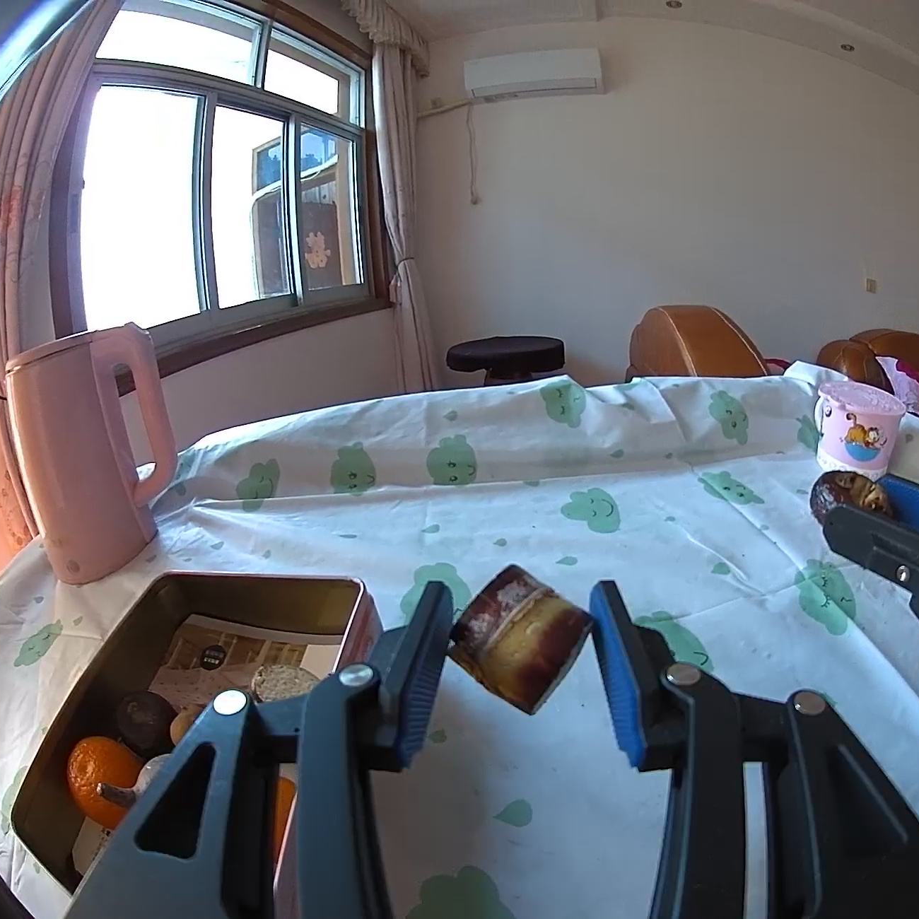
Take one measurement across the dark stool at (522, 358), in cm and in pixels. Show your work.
Actual span ≈ 56.4 cm
Endpoints: (447, 363), (564, 356)
Apparent span = √((564 - 447)² + (363 - 356)²) = 117 px
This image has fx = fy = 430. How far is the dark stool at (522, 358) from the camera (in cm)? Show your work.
Depth = focal length × actual span / apparent span = 430 × 56.4 / 117 = 207.3 cm
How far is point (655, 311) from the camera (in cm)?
151.3
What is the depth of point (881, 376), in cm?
164.8
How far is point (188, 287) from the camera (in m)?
0.98
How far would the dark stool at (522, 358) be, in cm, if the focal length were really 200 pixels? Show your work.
Depth = focal length × actual span / apparent span = 200 × 56.4 / 117 = 96.4 cm
